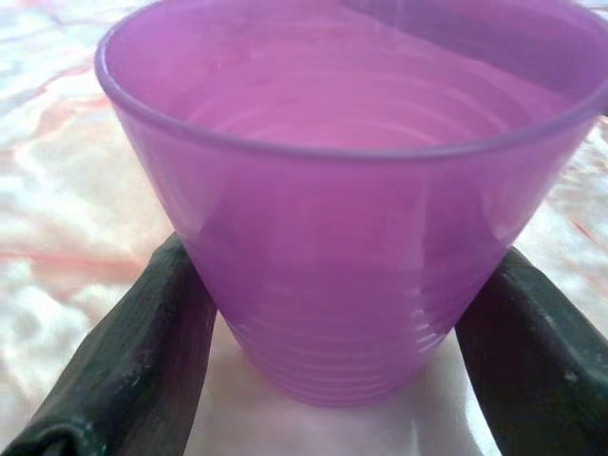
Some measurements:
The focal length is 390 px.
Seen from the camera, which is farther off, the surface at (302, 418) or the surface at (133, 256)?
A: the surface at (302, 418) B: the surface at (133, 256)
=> B
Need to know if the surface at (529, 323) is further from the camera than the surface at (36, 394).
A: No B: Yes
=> A
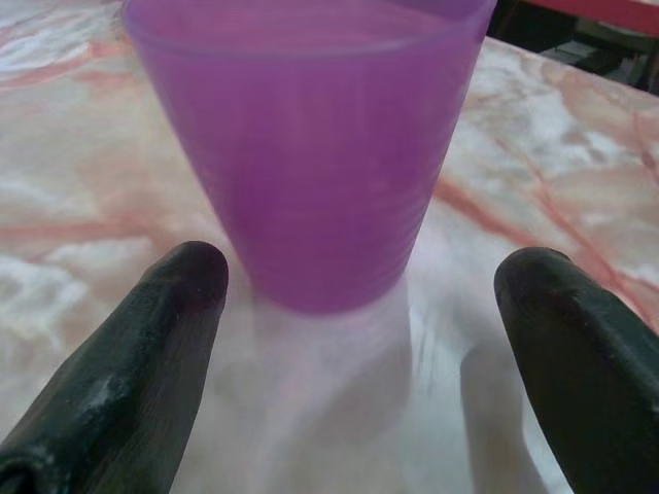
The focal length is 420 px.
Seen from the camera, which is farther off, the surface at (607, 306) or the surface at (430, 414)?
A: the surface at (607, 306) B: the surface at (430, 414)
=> B
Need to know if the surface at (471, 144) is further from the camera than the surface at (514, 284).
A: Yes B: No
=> A
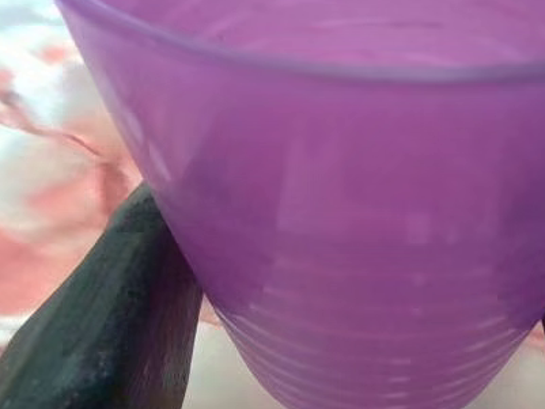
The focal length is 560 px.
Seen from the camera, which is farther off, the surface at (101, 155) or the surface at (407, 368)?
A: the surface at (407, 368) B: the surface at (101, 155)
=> B
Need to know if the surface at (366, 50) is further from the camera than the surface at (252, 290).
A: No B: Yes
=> B
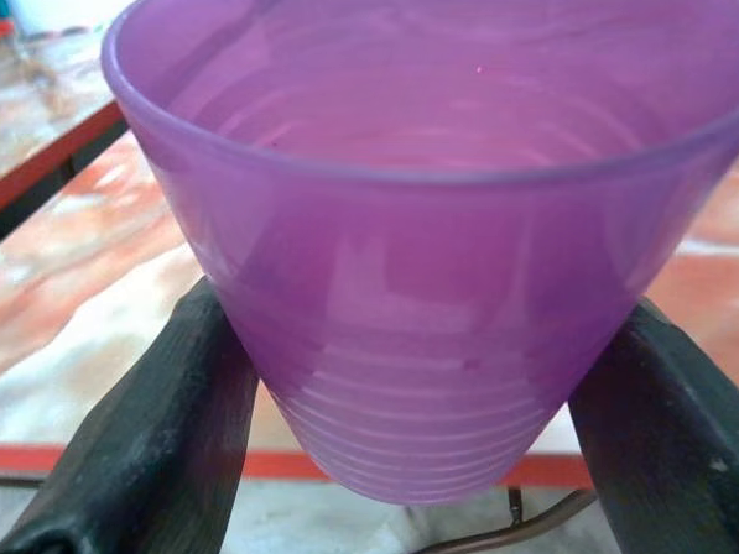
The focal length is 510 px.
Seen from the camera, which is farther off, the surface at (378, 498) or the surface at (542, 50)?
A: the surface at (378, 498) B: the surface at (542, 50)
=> A
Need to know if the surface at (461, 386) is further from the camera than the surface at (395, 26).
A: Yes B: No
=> B
